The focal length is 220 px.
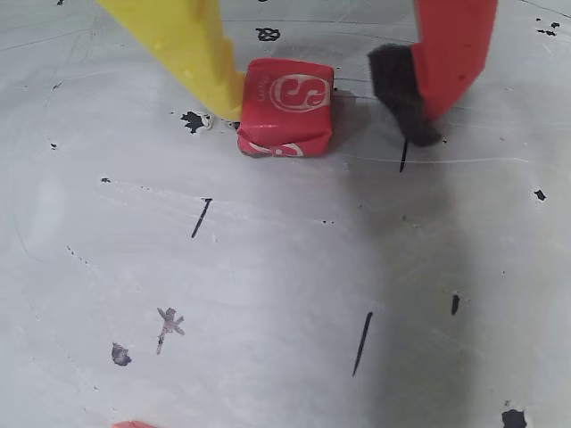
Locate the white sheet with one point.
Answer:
(268, 284)

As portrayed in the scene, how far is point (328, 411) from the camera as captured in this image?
9.1 centimetres
